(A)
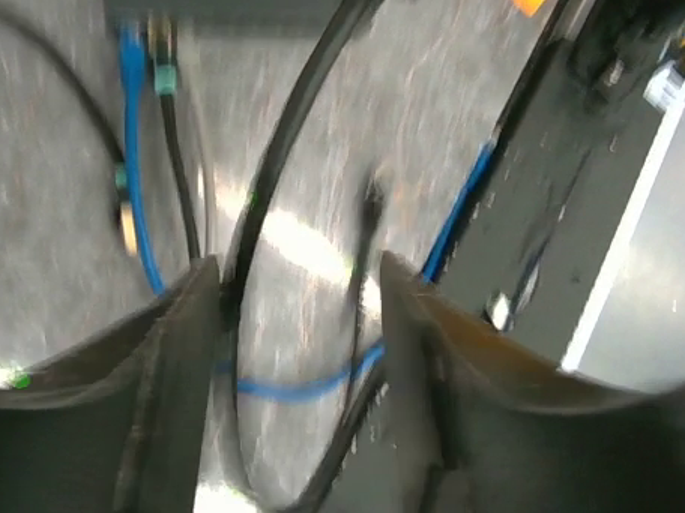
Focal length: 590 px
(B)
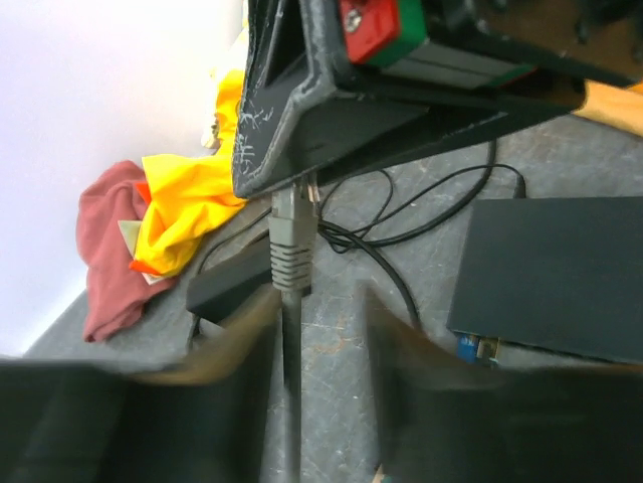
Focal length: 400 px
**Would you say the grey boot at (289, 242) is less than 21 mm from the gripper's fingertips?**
No

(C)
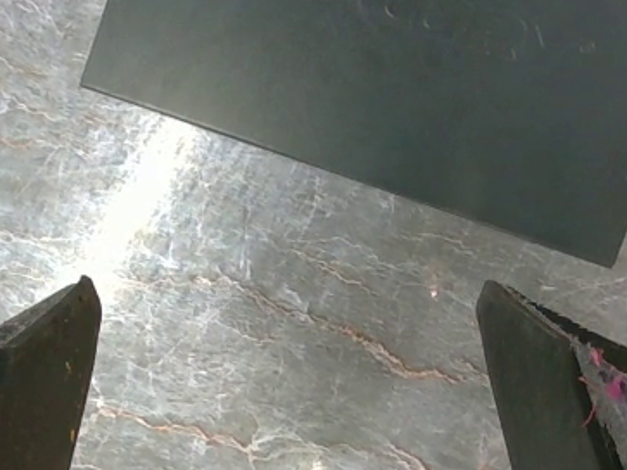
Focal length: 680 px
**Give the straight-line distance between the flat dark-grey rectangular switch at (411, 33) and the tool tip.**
Roughly 84 mm

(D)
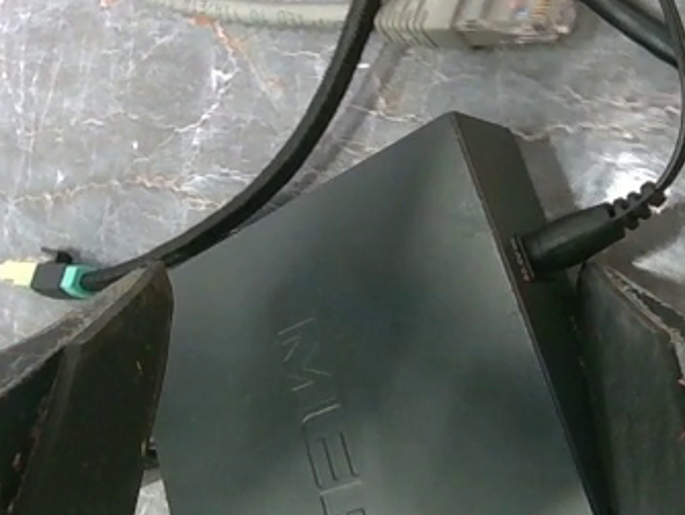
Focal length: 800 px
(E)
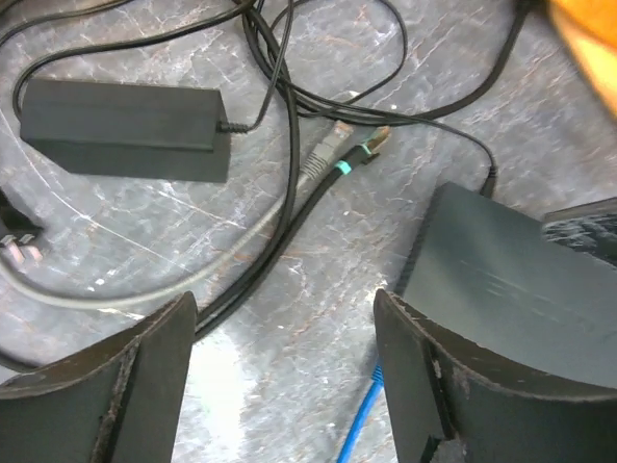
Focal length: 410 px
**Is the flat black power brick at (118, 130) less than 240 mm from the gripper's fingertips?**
Yes

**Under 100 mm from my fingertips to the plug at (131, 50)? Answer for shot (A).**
No

